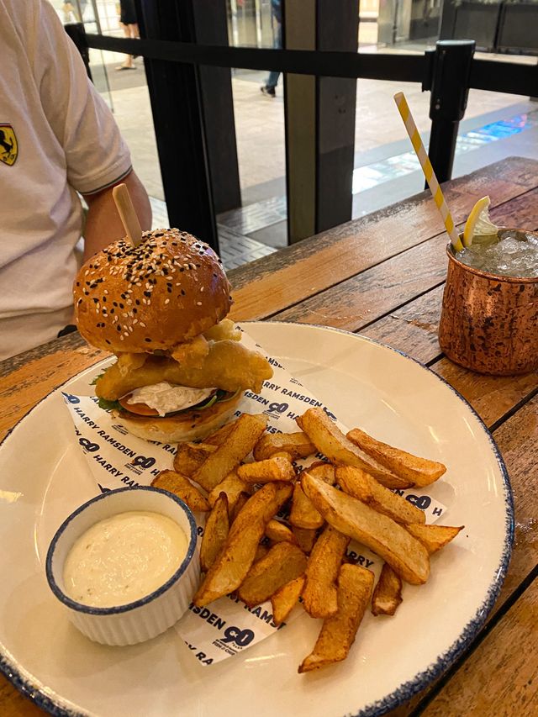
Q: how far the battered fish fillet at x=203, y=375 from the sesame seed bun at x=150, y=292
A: ~6.7 cm
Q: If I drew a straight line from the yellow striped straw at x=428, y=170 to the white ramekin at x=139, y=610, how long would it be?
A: ~34.1 cm
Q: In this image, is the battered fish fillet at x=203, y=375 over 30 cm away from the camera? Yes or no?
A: yes
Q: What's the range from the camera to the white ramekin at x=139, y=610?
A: ~40.0 cm
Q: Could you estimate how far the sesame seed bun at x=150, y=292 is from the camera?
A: ~51.3 cm
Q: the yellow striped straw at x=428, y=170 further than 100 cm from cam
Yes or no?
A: no
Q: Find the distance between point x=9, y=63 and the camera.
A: ~64.9 cm
